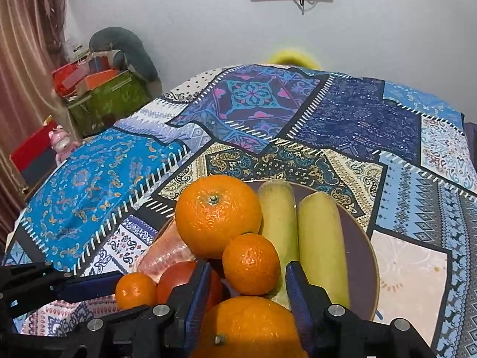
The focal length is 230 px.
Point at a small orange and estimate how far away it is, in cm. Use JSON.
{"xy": [219, 207], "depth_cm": 14.3}
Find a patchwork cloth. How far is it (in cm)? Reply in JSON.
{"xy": [383, 146], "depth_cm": 26.8}
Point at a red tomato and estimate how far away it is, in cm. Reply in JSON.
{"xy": [177, 275], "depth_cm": 13.7}
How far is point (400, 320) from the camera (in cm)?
6.4
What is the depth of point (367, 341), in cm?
6.2
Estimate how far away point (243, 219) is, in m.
0.145
